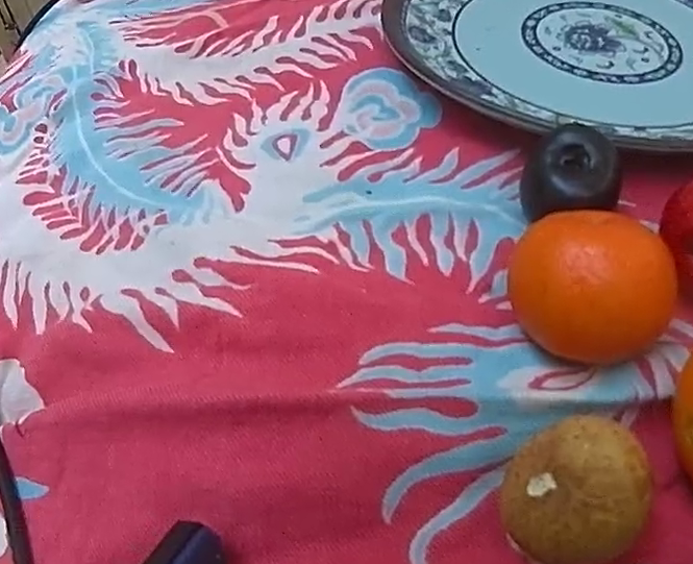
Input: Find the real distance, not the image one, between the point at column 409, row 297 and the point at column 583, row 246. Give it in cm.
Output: 4.4 cm
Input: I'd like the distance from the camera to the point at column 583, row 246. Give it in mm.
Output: 114 mm
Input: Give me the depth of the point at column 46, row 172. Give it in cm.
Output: 19.9 cm
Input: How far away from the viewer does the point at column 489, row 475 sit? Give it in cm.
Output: 11.5 cm
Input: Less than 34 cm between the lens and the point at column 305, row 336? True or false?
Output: true
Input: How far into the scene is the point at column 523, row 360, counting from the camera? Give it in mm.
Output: 129 mm
